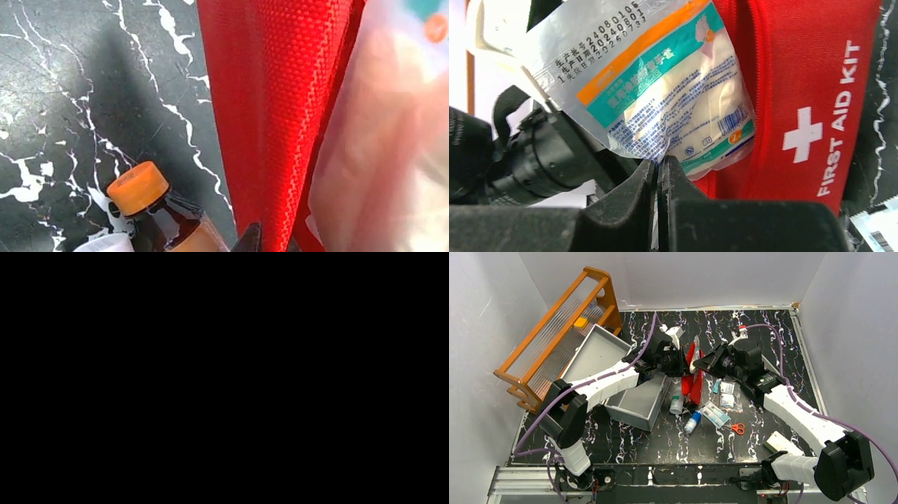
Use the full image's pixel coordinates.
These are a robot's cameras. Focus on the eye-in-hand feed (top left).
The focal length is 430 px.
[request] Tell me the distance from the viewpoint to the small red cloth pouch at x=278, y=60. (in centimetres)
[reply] 9.0 centimeters.
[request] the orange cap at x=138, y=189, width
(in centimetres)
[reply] 2.7 centimeters.
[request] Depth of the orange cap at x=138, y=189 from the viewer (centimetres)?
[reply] 21.8 centimeters.
